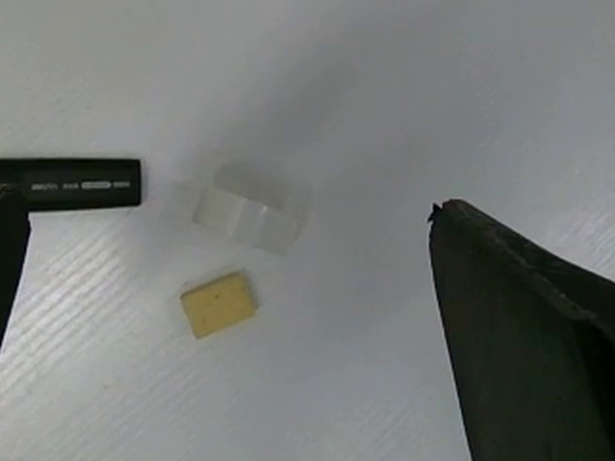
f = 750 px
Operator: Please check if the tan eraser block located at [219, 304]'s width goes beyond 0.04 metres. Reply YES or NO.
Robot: NO
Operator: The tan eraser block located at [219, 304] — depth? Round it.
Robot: Depth: 0.37 metres.
